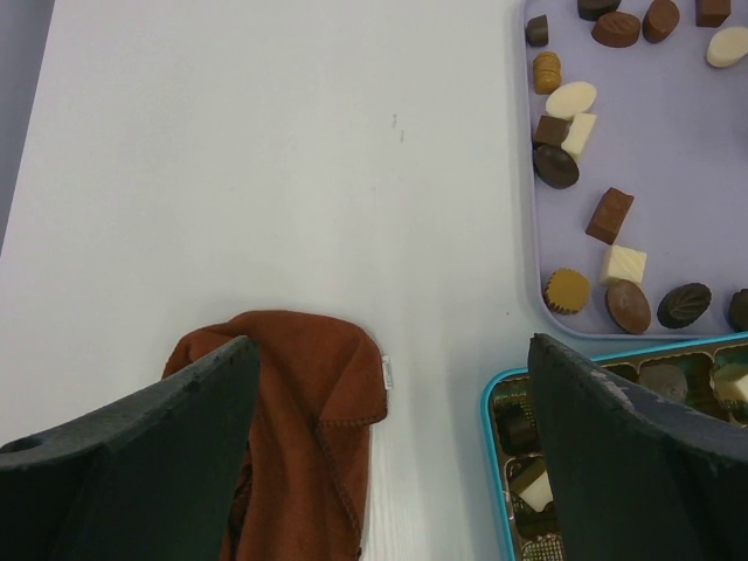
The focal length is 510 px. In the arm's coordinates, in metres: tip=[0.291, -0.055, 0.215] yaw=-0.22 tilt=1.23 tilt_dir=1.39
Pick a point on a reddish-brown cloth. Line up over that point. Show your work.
Reddish-brown cloth: at (298, 505)
Going straight down, the gripper lands at: (427, 410)
Offset right in the image ≈ -0.076 m
Offset up in the image ≈ -0.057 m
Image right, in the arm's axes = (cos(yaw), sin(yaw)) = (cos(-0.22), sin(-0.22)) = (0.976, -0.218)
Image up, in the arm's axes = (-sin(yaw), cos(yaw)) = (0.218, 0.976)
Move = offset right · image right + offset up · image up = -0.076 · (0.976, -0.218) + (-0.057) · (0.218, 0.976) = (-0.087, -0.039) m
Target = tip + move = (0.291, -0.055) + (-0.087, -0.039) = (0.204, -0.094) m
Length of the move = √((-0.087)² + (-0.039)²) = 0.095 m
Lined up already (within 0.02 m)? 0.095 ≥ 0.02, so no
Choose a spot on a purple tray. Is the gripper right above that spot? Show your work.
Purple tray: at (746, 216)
Going straight down, the gripper lands at: (427, 410)
Offset right in the image ≈ 0.229 m
Offset up in the image ≈ 0.129 m
Image right, in the arm's axes = (cos(yaw), sin(yaw)) = (cos(-0.22), sin(-0.22)) = (0.976, -0.218)
Image up, in the arm's axes = (-sin(yaw), cos(yaw)) = (0.218, 0.976)
Move = offset right · image right + offset up · image up = 0.229 · (0.976, -0.218) + 0.129 · (0.218, 0.976) = (0.252, 0.076) m
Target = tip + move = (0.291, -0.055) + (0.252, 0.076) = (0.543, 0.021) m
Length of the move = √(0.252² + 0.076²) = 0.263 m
Lined up (within 0.02 m)? 0.263 ≥ 0.02, so no
